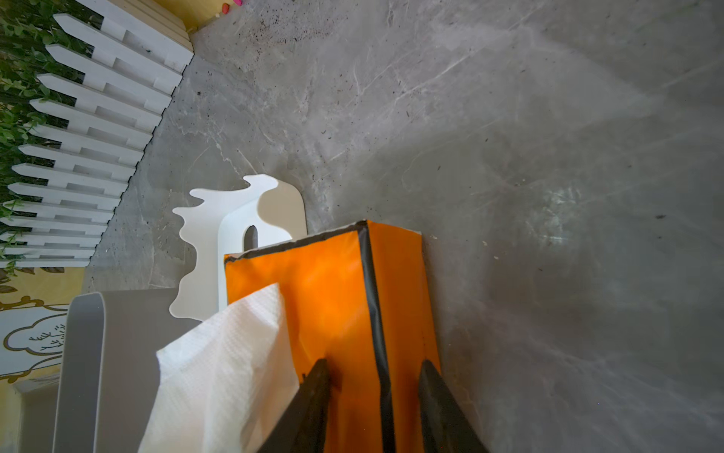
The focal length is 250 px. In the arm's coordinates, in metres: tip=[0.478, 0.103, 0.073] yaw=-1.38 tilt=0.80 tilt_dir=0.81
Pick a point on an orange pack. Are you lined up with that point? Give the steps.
Orange pack: pixel (348, 274)
Where the gripper would land if it went straight down: (371, 372)
Offset right in the image ≈ -0.005 m
Offset up in the image ≈ 0.034 m
Image right, in the arm's axes = (cos(yaw), sin(yaw)) = (cos(-1.38), sin(-1.38)) = (0.190, -0.982)
Image up, in the arm's axes = (-sin(yaw), cos(yaw)) = (0.982, 0.190)
Move = offset right · image right + offset up · image up = -0.005 · (0.190, -0.982) + 0.034 · (0.982, 0.190) = (0.032, 0.011) m
New position = tip + move = (0.478, 0.103) + (0.032, 0.011) = (0.510, 0.114) m
Distance to move = √(0.032² + 0.011²) = 0.034 m
Lined up (within 0.02 m)? 0.034 ≥ 0.02, so no
